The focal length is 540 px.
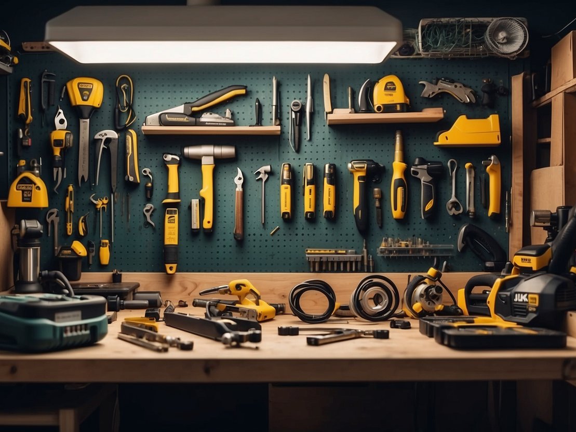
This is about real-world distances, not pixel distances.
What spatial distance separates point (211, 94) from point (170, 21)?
95 cm

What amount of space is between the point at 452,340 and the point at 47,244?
2.04m

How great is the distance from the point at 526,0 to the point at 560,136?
808mm

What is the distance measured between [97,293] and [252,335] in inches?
38.6

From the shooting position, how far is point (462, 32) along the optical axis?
262 centimetres

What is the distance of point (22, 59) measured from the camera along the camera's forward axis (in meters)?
2.73

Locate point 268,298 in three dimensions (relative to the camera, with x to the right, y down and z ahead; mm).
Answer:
(-96, 414, 2679)

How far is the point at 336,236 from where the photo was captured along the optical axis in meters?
2.75

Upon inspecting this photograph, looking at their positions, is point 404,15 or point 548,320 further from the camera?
point 404,15

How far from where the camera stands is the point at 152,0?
9.11 feet

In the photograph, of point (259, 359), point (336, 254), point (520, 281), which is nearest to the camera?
point (259, 359)

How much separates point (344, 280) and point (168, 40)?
1.43 meters

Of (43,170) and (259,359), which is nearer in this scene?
(259,359)

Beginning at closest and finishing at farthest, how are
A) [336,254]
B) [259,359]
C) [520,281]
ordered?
[259,359] → [520,281] → [336,254]

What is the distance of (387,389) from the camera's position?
7.43ft

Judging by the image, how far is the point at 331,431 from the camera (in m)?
2.26

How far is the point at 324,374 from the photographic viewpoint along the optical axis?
5.26ft

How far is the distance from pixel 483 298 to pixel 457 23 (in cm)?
133

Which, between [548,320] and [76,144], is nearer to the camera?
[548,320]

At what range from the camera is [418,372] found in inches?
63.2

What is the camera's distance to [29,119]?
8.84ft

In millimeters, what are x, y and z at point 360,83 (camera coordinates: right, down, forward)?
(369, -676, 2745)

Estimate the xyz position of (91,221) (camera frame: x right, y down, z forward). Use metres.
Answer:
(-1.01, 0.03, 2.73)
